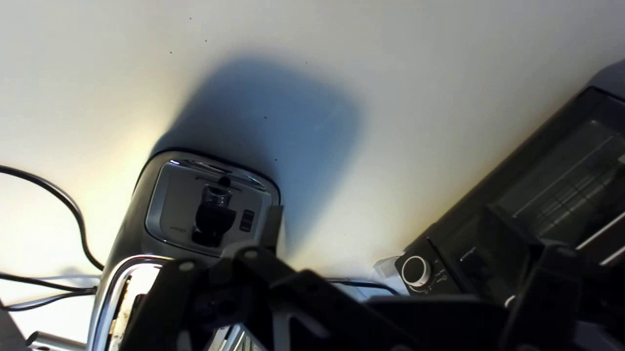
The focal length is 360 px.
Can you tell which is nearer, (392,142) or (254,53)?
(254,53)

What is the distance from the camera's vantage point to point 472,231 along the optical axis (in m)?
0.526

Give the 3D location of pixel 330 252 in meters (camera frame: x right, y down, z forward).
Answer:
(0.026, 0.121, 0.582)

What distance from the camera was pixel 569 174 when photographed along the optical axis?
466 mm

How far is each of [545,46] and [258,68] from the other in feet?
1.138

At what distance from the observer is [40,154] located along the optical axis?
43.5 centimetres

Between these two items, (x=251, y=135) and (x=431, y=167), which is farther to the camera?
(x=431, y=167)

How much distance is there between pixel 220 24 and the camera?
15.14 inches

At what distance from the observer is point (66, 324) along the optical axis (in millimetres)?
594

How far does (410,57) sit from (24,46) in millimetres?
419

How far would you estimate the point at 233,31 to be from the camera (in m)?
0.390

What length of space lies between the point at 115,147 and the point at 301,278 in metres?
0.425

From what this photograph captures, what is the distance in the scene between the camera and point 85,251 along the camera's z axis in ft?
1.694

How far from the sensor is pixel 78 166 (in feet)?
1.468

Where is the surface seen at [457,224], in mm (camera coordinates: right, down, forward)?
(218, 71, 547)

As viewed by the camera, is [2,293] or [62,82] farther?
[2,293]

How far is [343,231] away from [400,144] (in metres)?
0.166

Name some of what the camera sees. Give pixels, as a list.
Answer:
- black oven (478, 241)
